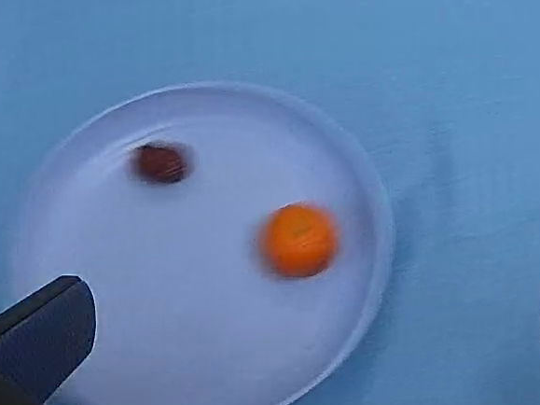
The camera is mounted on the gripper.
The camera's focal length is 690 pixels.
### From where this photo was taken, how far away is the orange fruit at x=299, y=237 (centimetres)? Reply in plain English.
In camera coordinates, the orange fruit at x=299, y=237 has a depth of 33.7 cm.

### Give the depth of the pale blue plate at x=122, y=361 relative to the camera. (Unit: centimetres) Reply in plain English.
Measured from the camera, the pale blue plate at x=122, y=361 is 32.4 cm away.

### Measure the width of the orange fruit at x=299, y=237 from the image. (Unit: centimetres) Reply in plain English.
Edge to edge, the orange fruit at x=299, y=237 spans 3.9 cm.

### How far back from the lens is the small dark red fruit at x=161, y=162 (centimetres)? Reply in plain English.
From the viewpoint of this photo, the small dark red fruit at x=161, y=162 is 37.9 cm away.

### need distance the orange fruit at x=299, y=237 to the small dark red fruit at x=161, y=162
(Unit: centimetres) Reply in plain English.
The segment joining the orange fruit at x=299, y=237 and the small dark red fruit at x=161, y=162 has a length of 9.5 cm.

